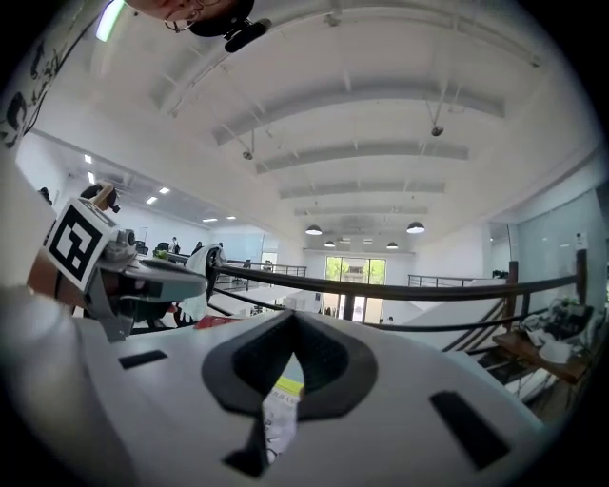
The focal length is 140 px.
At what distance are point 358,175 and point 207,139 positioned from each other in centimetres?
412.4

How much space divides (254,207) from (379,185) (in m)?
4.05

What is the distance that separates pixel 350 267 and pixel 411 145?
5282mm

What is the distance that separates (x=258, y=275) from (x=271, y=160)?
3.74m

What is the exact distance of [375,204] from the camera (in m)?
5.12

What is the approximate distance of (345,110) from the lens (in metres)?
2.04

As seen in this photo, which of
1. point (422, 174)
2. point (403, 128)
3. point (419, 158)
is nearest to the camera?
point (403, 128)

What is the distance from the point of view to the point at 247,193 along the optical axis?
414.1 cm

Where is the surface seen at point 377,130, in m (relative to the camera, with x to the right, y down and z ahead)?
(1.637, -2.329, 2.349)

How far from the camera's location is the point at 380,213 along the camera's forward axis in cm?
526.8

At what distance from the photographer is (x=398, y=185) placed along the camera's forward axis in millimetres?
3866

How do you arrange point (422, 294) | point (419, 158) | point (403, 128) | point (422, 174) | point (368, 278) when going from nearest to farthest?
point (422, 294)
point (403, 128)
point (419, 158)
point (422, 174)
point (368, 278)

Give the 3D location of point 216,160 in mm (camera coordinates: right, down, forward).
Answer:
(-2042, -2031, 3010)

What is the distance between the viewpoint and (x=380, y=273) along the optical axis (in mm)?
6061

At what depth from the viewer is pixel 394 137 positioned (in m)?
2.39

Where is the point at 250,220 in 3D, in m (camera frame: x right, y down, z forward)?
(-1.505, -0.684, 4.350)

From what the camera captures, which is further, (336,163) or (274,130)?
(336,163)

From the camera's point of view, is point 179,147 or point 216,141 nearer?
point 179,147

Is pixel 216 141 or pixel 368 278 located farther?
pixel 368 278

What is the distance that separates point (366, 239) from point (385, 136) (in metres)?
4.61

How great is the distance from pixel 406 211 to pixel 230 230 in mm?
7584

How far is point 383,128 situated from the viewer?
225.6 centimetres

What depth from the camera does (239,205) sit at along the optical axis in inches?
152.41
